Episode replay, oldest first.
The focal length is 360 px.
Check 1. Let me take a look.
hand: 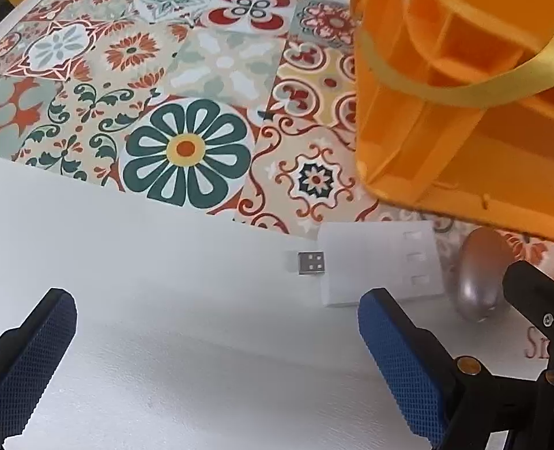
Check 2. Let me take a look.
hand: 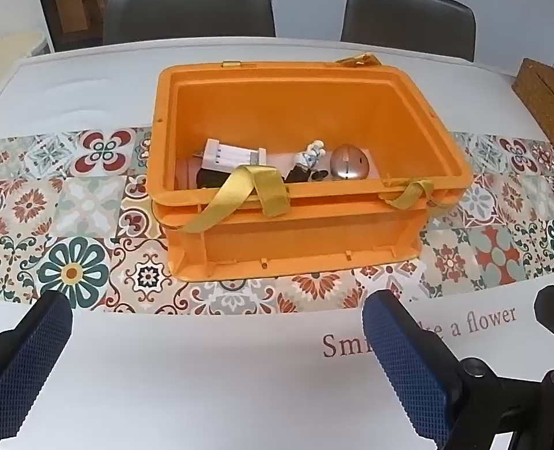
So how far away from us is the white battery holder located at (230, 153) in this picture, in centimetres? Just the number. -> 42.6
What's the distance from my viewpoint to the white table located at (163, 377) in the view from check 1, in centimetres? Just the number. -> 17.5
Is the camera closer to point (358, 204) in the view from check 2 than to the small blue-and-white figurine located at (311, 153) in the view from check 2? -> Yep.
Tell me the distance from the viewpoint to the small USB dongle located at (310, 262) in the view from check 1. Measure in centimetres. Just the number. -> 19.7
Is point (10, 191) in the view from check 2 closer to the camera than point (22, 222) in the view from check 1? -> Nope.
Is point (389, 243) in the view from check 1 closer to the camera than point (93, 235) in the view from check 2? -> Yep.
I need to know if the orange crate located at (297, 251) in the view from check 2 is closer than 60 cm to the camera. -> Yep.
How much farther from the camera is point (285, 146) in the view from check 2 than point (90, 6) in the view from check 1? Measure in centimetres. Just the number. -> 14.7
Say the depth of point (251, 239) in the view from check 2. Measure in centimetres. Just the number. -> 33.5
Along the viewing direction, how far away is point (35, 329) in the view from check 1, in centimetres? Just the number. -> 7.5
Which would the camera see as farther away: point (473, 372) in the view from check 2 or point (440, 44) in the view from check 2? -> point (440, 44) in the view from check 2
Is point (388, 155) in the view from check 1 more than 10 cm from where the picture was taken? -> Yep.
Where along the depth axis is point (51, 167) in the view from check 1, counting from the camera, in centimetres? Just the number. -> 22.1
